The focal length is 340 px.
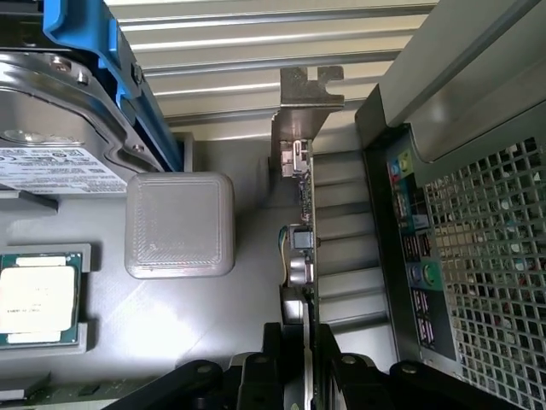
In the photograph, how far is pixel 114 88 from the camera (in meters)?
0.105

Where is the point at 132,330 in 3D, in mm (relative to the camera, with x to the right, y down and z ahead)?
(-88, 77, 211)

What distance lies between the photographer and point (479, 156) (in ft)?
0.486

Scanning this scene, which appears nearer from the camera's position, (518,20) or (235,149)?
(518,20)

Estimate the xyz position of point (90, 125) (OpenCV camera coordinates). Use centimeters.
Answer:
(-6.3, -2.9, 11.5)

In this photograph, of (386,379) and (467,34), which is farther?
(467,34)

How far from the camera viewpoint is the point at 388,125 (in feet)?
0.666

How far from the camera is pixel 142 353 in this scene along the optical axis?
0.687 feet

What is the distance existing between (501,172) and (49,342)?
253 millimetres

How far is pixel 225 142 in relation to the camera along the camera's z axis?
0.802 ft

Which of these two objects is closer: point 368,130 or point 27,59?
point 27,59

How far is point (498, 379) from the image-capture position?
0.499 feet

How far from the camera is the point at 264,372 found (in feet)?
0.303

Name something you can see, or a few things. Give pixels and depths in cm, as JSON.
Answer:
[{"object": "gpu", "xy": [304, 247], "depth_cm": 13.3}, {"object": "grey block", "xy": [179, 225], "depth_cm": 8.9}, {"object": "grey tray", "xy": [213, 325], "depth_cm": 21.7}, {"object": "processor chip", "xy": [34, 295], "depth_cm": 19.6}, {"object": "blue caddy", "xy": [59, 128], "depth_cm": 11.3}]

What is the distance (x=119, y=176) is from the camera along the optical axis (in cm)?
16.8

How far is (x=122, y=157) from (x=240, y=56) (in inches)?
6.08

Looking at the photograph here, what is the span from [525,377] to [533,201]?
7.4cm

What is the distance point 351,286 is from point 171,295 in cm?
12.3
